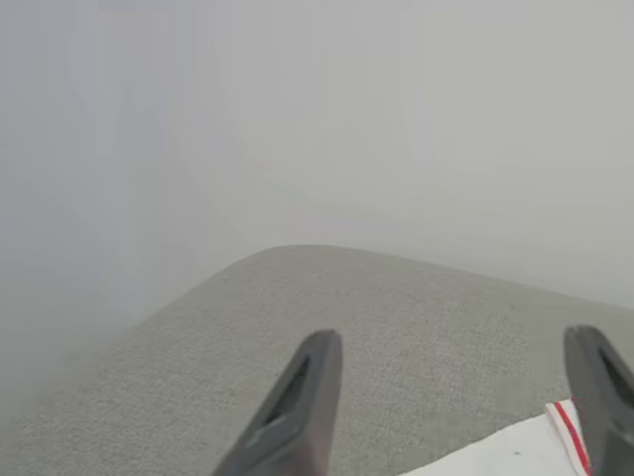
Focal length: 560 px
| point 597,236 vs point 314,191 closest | Point 597,236 |
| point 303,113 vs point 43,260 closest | Point 303,113 |
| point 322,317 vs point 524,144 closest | Point 322,317 |
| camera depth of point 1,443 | 0.344 m |
